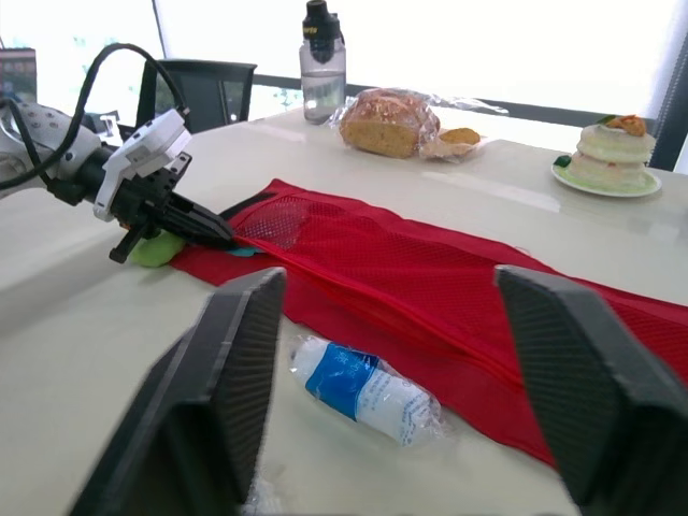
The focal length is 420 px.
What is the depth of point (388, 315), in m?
0.31
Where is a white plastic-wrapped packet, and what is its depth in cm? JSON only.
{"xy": [355, 382], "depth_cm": 23.6}
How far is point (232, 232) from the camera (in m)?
0.41
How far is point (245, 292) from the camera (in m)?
0.08
